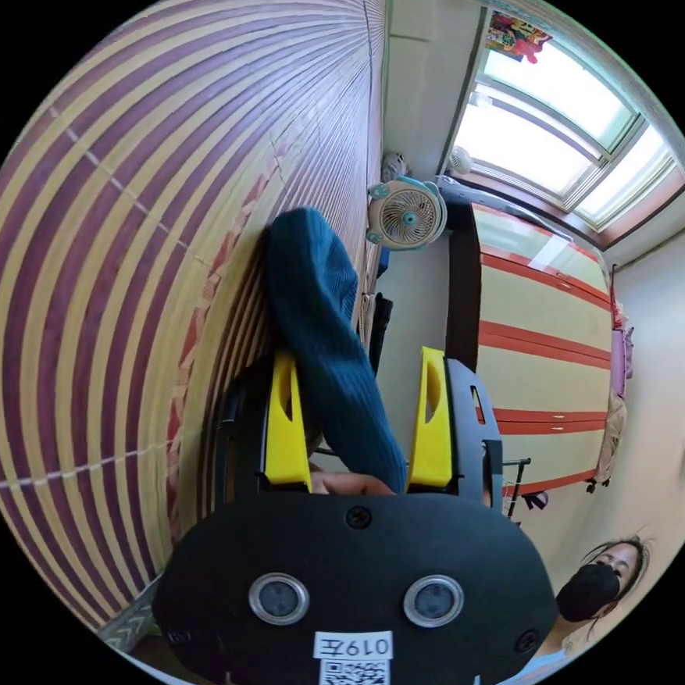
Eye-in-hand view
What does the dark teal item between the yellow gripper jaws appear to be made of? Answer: It appears to be made of a soft, ribbed knit fabric.
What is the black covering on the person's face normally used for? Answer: Covering the nose and mouth
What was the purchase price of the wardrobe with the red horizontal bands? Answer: The photograph does not show what it cost, so the price cannot be determined.
How far away does the small teal-and-white fan at x=406, y=215 sit from the point where this was shot, in centimetres? Reply in plain English. Answer: It's about 92.9 cm away.
Does the spot at x=201, y=394 appear closer to the camera than the spot at x=473, y=228 in this picture? Answer yes or no. Answer: Yes.
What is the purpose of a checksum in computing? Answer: A checksum is used to detect whether data has been altered or corrupted during storage or transmission.
